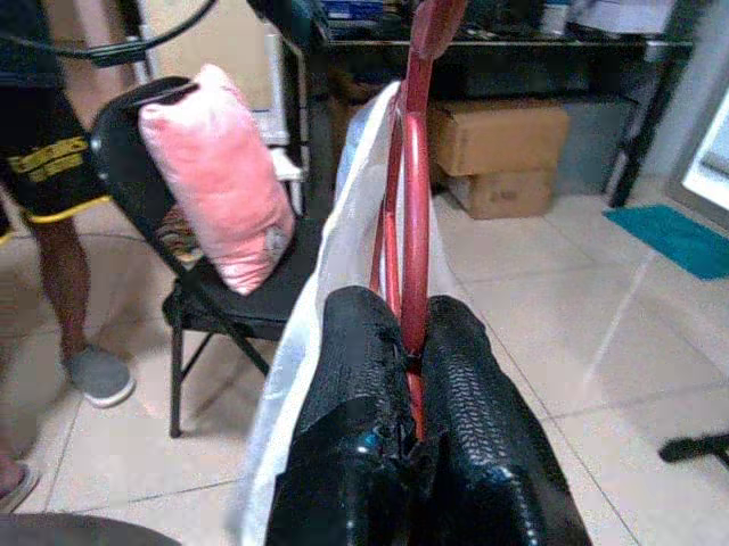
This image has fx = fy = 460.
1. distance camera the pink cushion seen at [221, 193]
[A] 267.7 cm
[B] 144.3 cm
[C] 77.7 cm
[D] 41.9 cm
[C]
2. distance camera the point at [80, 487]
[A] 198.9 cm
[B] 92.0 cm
[B]
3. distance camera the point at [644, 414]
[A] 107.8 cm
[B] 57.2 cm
[A]
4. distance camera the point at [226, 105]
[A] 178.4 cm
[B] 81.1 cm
[B]
